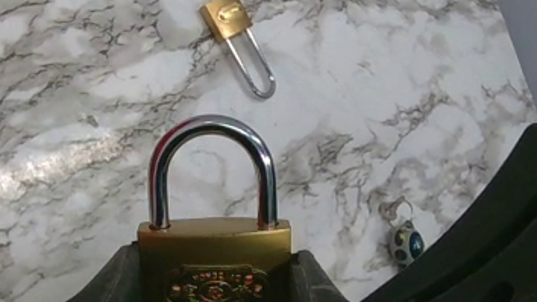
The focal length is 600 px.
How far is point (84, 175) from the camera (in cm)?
32.3
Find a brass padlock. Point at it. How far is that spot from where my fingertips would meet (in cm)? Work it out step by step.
Where the fingertips would meet: pixel (219, 266), depth ~ 14.9 cm
Brass padlock: pixel (216, 273), depth ~ 14.0 cm
Forward = object depth - fingertip depth = 14.0 - 14.9 = -0.9 cm
Right of the fingertips ~ 0.0 cm
Down from the fingertips ~ 0.1 cm
Distance = sqrt(forward**2 + right**2 + down**2) = sqrt((-0.9)**2 + 0.0**2 + 0.1**2) = 0.9 cm
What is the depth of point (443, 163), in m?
0.52
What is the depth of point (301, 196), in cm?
41.3
